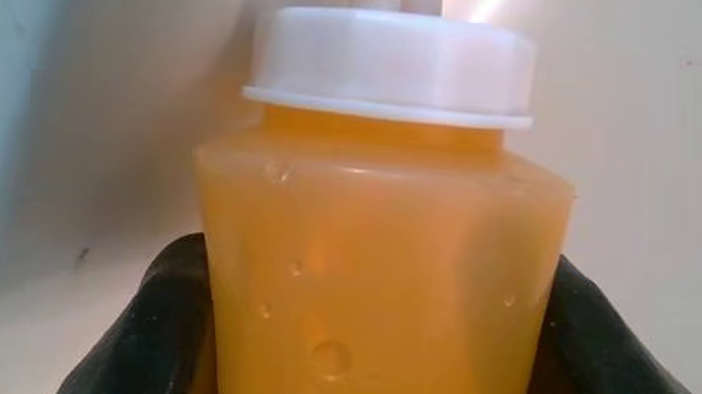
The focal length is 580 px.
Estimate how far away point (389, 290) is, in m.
0.061
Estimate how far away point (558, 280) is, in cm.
7.3
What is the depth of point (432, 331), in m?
0.062
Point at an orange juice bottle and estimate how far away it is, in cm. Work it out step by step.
Position in the image: (383, 318)
Endpoints: (213, 292), (548, 292)
Span in the image = 548 − 213 = 335 px
Physical span ≈ 3.9 cm
Depth = focal length × physical span ÷ span in the image = 580 × 3.9 ÷ 335 = 6.8 cm
